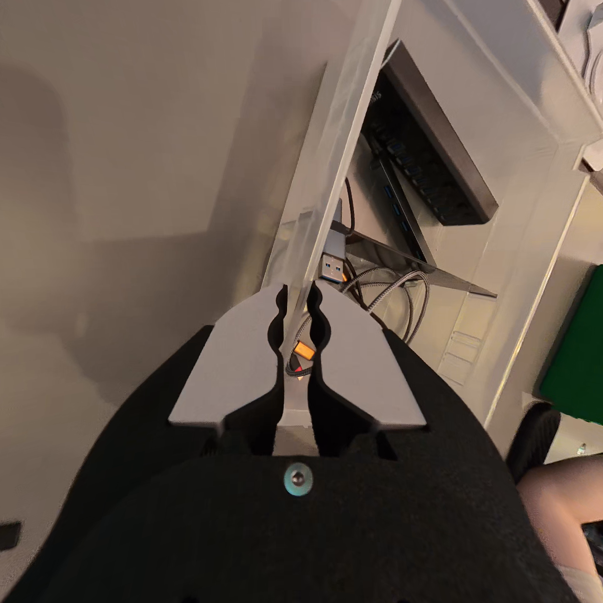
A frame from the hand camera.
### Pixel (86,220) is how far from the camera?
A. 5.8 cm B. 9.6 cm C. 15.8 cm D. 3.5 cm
C.

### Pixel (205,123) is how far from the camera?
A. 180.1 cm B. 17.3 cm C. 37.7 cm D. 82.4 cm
B.

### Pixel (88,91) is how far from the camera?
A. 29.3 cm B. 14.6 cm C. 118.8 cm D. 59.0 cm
B.

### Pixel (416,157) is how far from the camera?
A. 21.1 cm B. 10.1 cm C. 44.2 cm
A.

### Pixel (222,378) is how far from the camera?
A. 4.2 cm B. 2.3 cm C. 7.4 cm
C.

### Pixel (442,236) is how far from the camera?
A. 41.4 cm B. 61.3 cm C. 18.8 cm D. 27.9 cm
D.

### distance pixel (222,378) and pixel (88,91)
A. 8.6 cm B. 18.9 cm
B.

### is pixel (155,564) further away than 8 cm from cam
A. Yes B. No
B.

